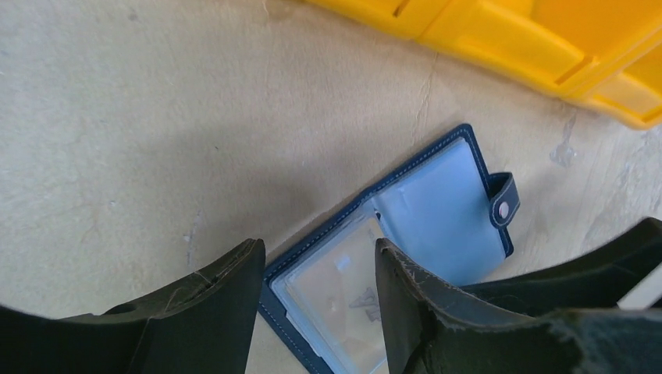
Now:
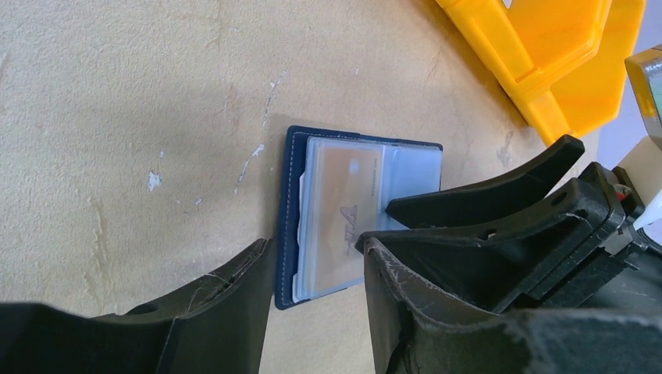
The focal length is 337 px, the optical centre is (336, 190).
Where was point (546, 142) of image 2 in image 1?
[632, 126]
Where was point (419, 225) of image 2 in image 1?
hidden
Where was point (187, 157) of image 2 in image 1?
hidden
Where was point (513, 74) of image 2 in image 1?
[549, 76]
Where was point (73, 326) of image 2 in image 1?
on the gripper
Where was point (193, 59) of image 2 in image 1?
[70, 262]
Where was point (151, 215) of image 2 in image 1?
out of view
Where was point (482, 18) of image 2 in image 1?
[475, 34]
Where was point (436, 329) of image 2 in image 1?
on the gripper
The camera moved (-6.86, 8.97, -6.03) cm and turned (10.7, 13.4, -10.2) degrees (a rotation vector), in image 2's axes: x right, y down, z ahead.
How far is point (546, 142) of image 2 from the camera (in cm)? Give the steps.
Match in image 1: (632, 126)
Lens distortion: small
Without the rotation = (632, 126) rotated by (-10.7, -13.4, 10.2) degrees = (514, 233)
Parallax in y = 233 − 142 = 91 px
Pixels from centre = 233 − 190 = 43 px
Depth = (focal length × move down − pixels from centre × move ahead) ÷ parallax = (337 × 8.97 − 43 × (-6.03)) ÷ 91 = (3022.89 − (-259.29)) ÷ 91 = 3282.18 ÷ 91 = 36.1 cm
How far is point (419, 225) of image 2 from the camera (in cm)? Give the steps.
Match in image 1: hidden, so can't triangulate
Estimated depth ≈ 23.7 cm
